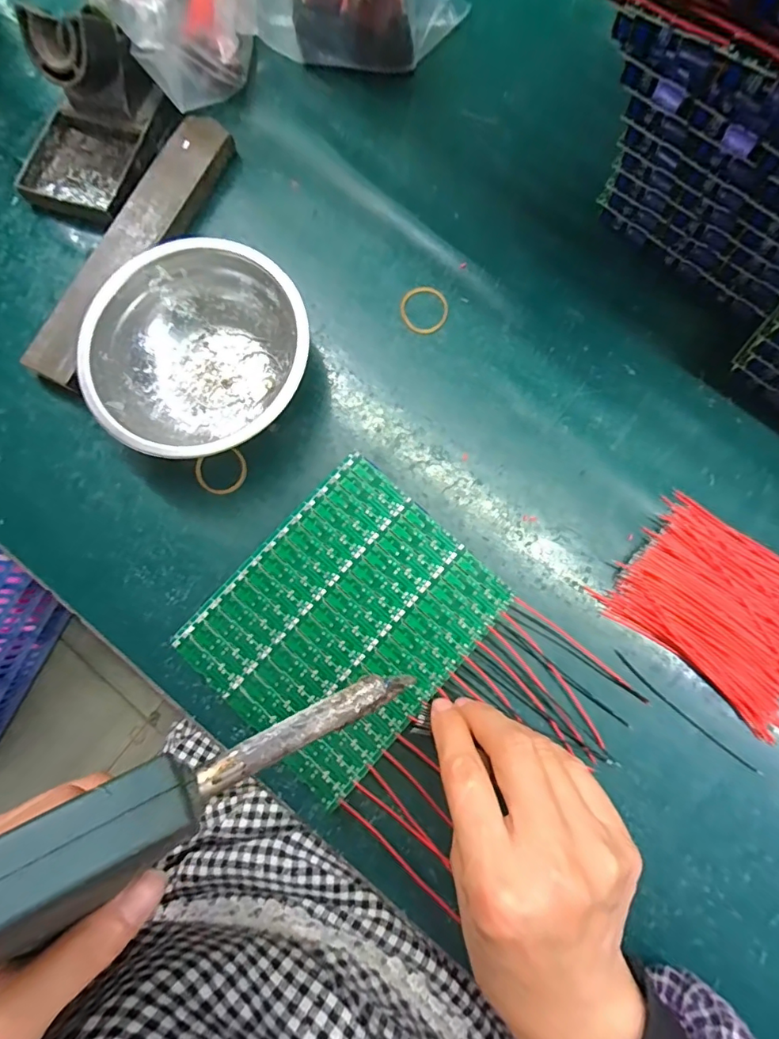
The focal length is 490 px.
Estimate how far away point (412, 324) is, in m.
0.311
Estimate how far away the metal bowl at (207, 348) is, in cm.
29.0
